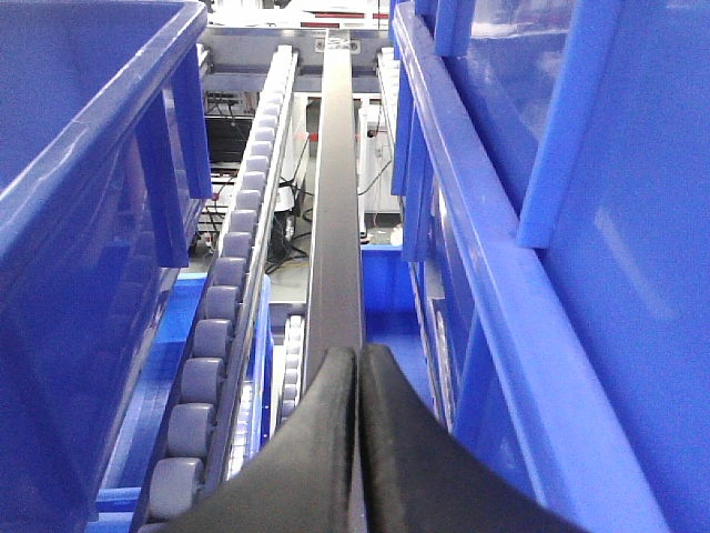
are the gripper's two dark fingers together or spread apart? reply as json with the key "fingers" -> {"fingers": "together"}
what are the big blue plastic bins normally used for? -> storing and moving items
I need to know: is the roller track at column 211, row 322 over 60 cm from the camera? -> No
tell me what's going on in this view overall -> the camera is looking down the gap between big glossy blue plastic bins, with a grey metal bar and a row of grey rollers running away from it. more blue plastic can be seen below, and there are loose cables and white equipment in the background. two dark gripper fingers poke in from the bottom.
Tell me how far into the scene the steel rail at column 333, row 222 sits, measured from the camera. Roughly is fine. -> 46 cm
